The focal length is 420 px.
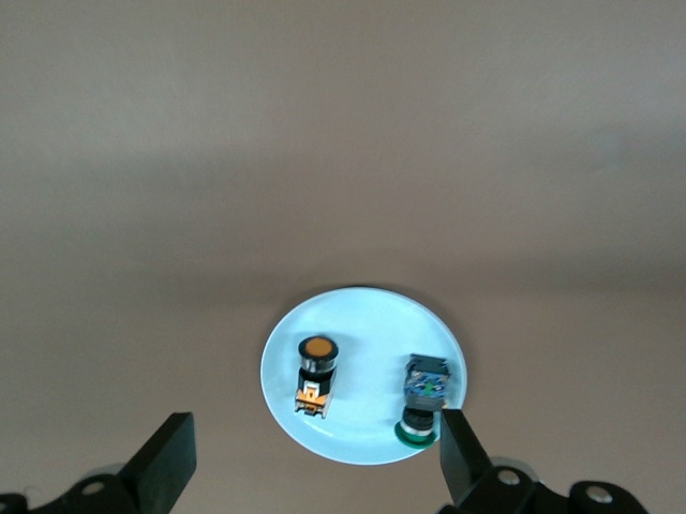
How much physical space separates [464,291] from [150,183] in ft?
0.937

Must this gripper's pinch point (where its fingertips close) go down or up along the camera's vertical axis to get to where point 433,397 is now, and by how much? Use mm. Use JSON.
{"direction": "down", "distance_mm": 56}

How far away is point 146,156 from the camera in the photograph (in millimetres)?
348

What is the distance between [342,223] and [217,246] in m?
0.114

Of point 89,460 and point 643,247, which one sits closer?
point 643,247

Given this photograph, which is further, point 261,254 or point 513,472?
point 261,254

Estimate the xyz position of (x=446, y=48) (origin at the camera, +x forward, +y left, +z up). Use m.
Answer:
(0.303, -0.073, 0.156)

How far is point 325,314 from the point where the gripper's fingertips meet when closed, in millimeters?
211

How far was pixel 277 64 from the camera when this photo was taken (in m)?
0.316

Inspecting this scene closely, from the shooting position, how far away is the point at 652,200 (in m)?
0.322

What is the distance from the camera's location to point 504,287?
35.5 cm

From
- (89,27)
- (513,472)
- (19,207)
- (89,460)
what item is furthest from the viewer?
(89,460)

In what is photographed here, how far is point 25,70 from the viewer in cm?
33.5

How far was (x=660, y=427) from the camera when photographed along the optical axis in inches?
15.05

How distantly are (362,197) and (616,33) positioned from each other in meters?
0.214

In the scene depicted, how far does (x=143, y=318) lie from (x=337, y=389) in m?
0.198

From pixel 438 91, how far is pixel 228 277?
0.772 feet

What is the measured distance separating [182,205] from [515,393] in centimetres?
34.6

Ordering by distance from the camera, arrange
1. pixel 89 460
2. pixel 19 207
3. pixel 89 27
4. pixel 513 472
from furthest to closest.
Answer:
pixel 89 460, pixel 19 207, pixel 89 27, pixel 513 472

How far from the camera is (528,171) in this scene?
1.062 ft

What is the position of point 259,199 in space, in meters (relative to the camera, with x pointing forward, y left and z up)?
(0.350, 0.073, 0.052)

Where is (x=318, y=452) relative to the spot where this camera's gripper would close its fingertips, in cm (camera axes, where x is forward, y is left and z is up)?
(23.9, 1.6, -12.4)

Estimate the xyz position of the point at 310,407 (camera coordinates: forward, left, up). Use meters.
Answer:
(0.366, 0.032, -0.129)

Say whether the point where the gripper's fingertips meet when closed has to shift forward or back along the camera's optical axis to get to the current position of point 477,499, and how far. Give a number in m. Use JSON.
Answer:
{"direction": "back", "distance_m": 0.069}

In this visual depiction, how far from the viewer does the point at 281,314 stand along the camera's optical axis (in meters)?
0.382

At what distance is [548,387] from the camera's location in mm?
380

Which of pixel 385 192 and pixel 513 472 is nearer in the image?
pixel 513 472
